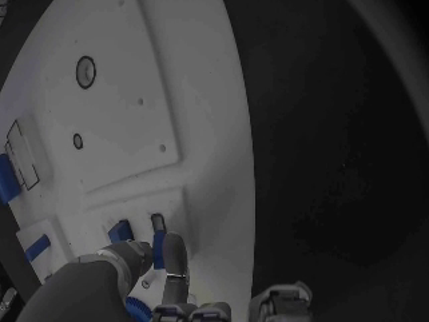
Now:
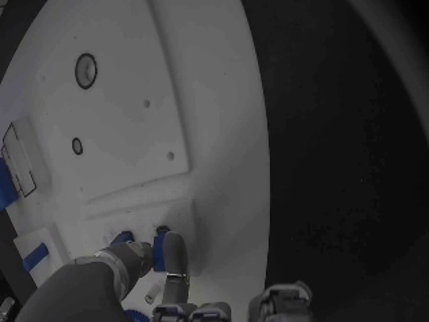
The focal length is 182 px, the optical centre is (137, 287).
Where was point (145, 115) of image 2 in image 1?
[139, 112]
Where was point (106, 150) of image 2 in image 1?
[104, 144]
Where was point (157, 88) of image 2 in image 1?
[149, 88]
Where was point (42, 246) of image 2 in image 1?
[43, 237]
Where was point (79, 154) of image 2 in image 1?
[79, 148]
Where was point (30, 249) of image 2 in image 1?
[32, 240]
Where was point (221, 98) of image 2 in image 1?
[207, 94]
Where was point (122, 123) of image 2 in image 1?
[118, 120]
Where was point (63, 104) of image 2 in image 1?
[65, 103]
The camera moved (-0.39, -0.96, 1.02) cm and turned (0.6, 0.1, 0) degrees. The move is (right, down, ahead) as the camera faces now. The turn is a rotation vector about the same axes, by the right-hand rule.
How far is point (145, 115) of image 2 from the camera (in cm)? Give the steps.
Same point in image 1: (139, 112)
Lens distortion: too large to triangulate
Estimated depth ~ 9.6 cm
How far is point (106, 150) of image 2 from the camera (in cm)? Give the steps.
Same point in image 1: (104, 144)
Lens distortion: too large to triangulate
Estimated depth ~ 12.3 cm
